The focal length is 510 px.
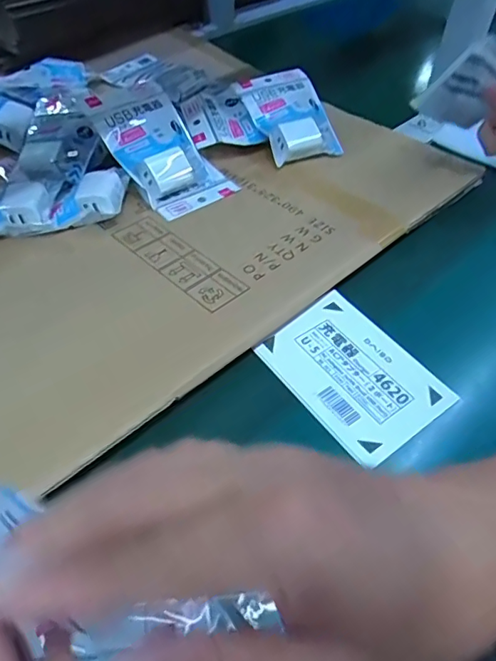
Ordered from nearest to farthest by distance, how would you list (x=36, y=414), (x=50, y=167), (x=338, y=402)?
(x=338, y=402), (x=36, y=414), (x=50, y=167)

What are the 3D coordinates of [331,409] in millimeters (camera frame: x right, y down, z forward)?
(65, 62, 396)

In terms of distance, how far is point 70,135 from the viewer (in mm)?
547

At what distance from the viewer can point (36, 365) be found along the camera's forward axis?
48.6cm

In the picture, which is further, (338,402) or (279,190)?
(279,190)

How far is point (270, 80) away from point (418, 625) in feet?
2.109

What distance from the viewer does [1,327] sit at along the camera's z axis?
0.476 m

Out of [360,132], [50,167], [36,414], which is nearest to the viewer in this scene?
[36,414]

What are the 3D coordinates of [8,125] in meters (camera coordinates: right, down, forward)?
(-0.276, -0.237, 0.586)

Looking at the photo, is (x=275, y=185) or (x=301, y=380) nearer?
(x=301, y=380)

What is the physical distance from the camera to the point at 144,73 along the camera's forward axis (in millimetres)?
713

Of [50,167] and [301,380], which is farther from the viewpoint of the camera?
[50,167]

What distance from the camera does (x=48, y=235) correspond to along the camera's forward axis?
49.9 centimetres

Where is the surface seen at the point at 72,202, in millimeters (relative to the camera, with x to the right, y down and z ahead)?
(-173, -126, 500)

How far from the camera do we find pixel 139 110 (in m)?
0.539

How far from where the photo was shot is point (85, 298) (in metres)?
0.508

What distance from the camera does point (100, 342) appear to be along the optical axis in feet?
1.668

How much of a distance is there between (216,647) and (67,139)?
53.9 centimetres

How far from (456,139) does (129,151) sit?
0.405m

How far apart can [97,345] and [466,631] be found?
43.2 cm

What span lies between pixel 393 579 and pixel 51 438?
0.413m

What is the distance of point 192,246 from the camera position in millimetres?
491

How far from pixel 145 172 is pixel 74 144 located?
0.088 metres
